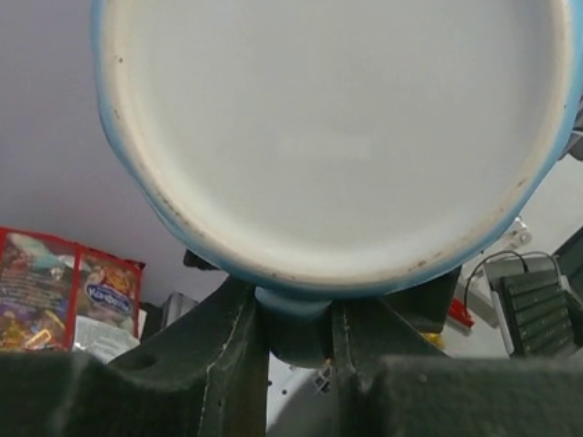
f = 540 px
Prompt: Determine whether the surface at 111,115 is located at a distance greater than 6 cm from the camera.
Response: yep

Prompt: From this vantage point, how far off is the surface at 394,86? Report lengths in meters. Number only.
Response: 0.088

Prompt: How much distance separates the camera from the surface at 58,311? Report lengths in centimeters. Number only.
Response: 67.0

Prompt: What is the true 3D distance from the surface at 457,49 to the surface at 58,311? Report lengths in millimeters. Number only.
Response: 673

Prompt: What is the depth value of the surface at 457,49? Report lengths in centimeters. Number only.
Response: 8.7

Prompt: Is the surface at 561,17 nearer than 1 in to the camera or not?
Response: nope

